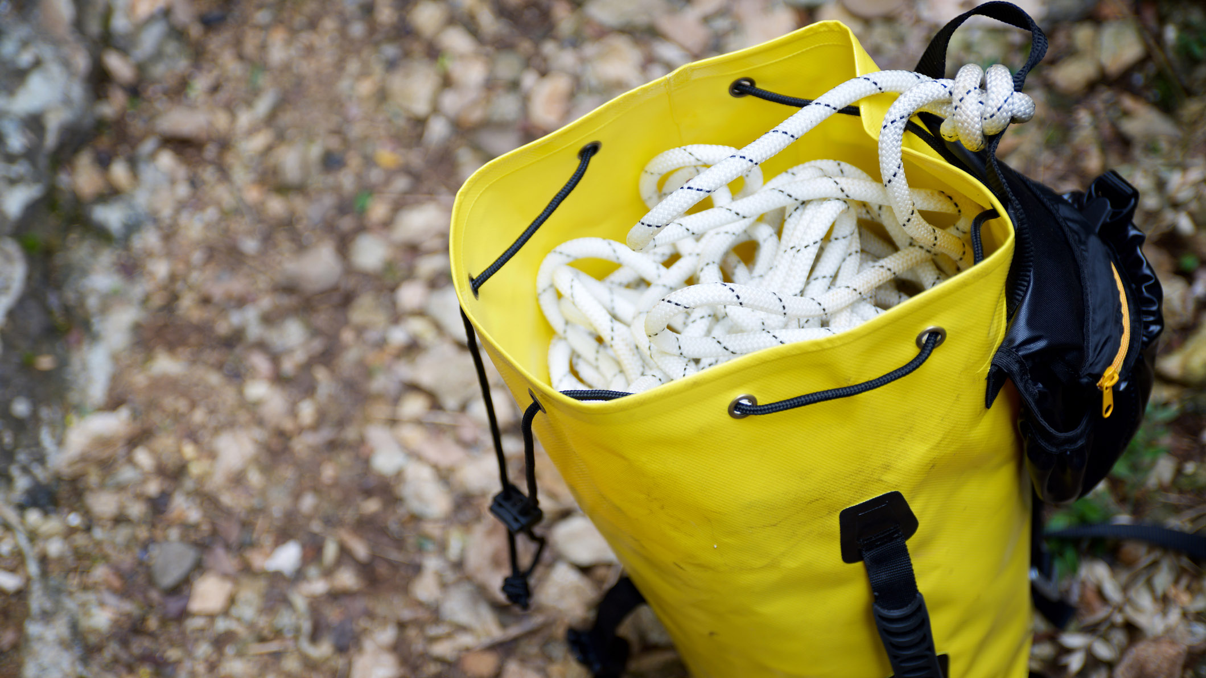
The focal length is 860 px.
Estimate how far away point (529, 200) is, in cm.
55.1
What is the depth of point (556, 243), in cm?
59.6
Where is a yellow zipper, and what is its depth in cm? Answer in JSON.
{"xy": [1118, 358], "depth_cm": 47.1}
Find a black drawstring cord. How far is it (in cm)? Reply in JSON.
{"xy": [511, 496], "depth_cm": 60.9}
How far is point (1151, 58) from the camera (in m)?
0.837
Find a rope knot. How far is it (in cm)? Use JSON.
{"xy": [984, 105], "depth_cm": 44.2}
